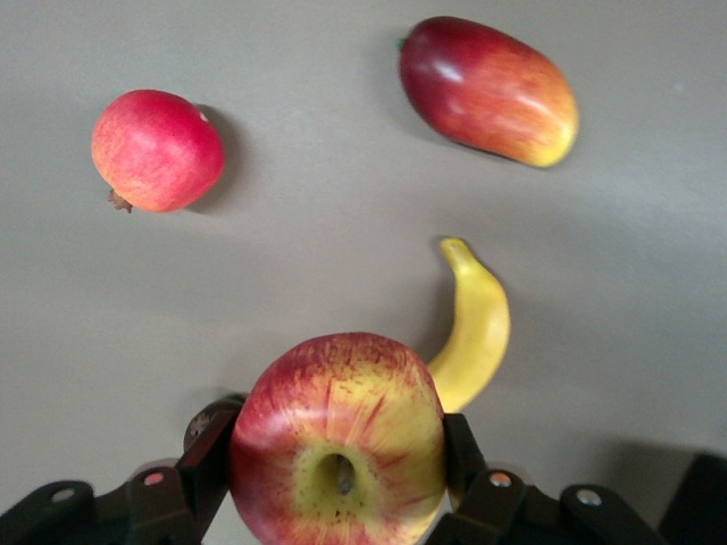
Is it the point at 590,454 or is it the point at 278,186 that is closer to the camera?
the point at 278,186

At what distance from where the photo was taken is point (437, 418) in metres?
0.135

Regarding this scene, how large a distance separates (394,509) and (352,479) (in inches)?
0.57

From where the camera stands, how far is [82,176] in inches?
13.56

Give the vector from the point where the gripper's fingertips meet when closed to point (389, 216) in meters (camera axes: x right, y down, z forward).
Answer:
(0.027, -0.108, 0.166)

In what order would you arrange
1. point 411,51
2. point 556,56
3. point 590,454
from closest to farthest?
point 411,51, point 556,56, point 590,454

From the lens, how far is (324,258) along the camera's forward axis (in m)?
0.342

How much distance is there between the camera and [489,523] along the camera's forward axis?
8.8 cm

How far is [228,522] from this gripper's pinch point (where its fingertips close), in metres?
0.322

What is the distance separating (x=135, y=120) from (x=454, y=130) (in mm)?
194

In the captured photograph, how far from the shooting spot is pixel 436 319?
0.346 metres

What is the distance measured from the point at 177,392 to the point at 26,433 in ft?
0.528

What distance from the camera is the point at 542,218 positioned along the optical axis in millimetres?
321

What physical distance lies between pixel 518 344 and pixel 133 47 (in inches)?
14.38

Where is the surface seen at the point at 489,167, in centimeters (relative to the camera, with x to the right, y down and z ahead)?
(8.8, -7.9, 31.6)

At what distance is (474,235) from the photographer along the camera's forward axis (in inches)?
12.93

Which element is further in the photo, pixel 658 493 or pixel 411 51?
pixel 658 493

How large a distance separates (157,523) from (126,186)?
239 mm

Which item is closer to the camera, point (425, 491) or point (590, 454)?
point (425, 491)

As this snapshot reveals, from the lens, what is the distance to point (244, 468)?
0.421 ft

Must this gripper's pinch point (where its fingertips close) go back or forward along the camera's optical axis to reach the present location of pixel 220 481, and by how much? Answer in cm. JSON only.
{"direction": "back", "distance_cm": 2.3}

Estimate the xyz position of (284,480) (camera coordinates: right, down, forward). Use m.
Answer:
(-0.023, 0.058, 0.125)

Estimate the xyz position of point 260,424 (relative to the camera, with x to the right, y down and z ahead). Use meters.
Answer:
(-0.031, 0.043, 0.127)

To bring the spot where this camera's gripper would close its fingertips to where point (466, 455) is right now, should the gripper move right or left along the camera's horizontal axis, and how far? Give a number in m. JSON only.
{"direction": "right", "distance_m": 0.039}

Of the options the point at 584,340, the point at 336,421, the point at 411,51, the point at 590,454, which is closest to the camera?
the point at 336,421

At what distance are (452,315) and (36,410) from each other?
0.385 meters

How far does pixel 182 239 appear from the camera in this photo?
34.9 cm
